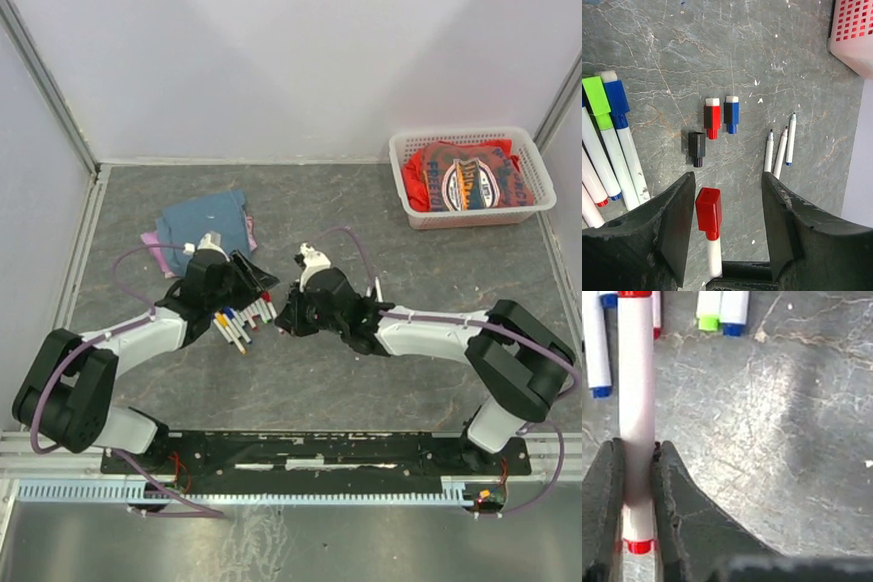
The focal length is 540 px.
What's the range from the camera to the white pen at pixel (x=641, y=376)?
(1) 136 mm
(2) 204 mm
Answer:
(1)
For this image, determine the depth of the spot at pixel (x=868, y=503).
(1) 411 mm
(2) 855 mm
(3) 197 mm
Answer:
(3)
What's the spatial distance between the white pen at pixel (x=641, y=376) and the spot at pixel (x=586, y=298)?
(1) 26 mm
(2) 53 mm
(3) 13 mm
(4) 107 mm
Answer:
(4)
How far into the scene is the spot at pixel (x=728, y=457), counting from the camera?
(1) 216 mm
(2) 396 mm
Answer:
(1)
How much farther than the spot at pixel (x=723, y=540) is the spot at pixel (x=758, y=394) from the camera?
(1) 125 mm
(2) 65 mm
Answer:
(1)
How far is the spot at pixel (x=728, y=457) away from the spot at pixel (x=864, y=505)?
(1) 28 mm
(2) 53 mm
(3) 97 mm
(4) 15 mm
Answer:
(2)
